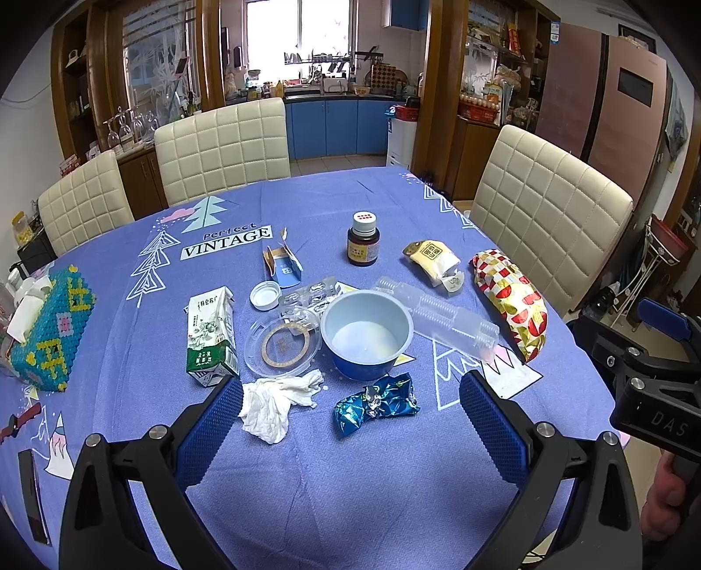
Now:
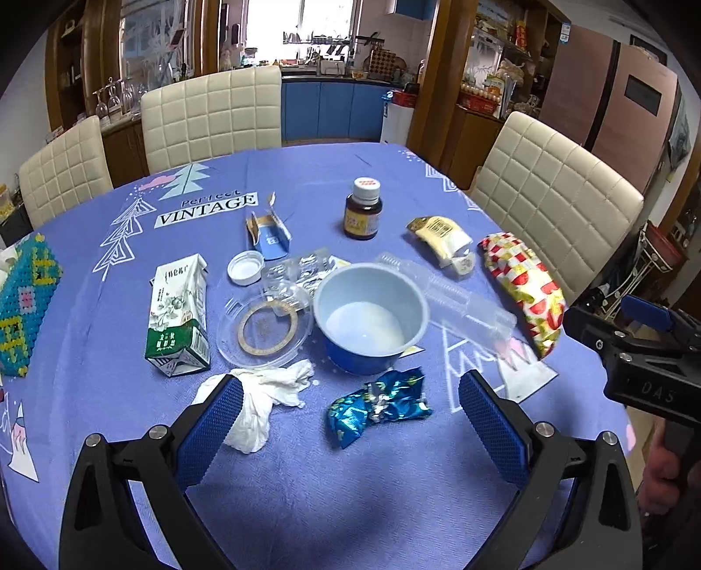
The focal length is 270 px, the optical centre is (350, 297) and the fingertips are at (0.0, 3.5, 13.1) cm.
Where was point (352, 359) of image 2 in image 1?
[355, 368]
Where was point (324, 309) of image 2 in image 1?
[330, 329]
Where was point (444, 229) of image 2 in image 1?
[435, 252]
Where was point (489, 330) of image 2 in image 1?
[473, 340]
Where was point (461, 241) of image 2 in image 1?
[450, 262]
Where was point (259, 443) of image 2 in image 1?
[280, 436]
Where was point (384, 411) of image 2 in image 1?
[378, 408]
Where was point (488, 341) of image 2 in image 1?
[473, 350]
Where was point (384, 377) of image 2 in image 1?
[380, 382]
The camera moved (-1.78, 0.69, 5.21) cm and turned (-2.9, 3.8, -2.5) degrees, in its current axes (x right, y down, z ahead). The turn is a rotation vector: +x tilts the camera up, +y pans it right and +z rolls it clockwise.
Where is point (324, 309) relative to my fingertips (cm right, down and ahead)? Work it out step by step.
Match in image 1: (330, 329)
Lens distortion: small
Without the rotation = (330, 329) rotated by (2.9, -3.8, 2.5) degrees = (311, 314)
Disparity in x = 311 − 324 = -13 px
Pixels from centre = 311 − 350 = -39 px
Depth = (focal length × move right − pixels from centre × move ahead) ÷ disparity = (270 × (-1.78) − (-39) × 5.21) ÷ (-13) = (-480.6 − (-203.19)) ÷ (-13) = -277.41 ÷ (-13) = 21.3 cm
Right of the camera = (x − centre x) × depth ÷ focal length = (324 − 350) × 21.3 ÷ 270 = -2.1 cm
Down from the camera = (y − centre y) × depth ÷ focal length = (309 − 297) × 21.3 ÷ 270 = 0.9 cm
Offset = (right, down, depth) − fingertips = (-2.1, 0.9, 21.3) − (0.0, 3.5, 13.1) = (-2.1, -2.6, 8.2) cm
Is that point where the fingertips would close? no
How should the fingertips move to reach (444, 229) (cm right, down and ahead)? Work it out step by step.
Match in image 1: (435, 252)
Lens distortion: too large to triangulate
Depth ≈ 30.7 cm
Right of the camera ≈ 11.4 cm
Down from the camera ≈ -8.3 cm
Offset = (right, down, depth) − fingertips = (11.4, -8.3, 30.7) − (0.0, 3.5, 13.1) = (11.4, -11.8, 17.6) cm
Is that point where the fingertips would close? no
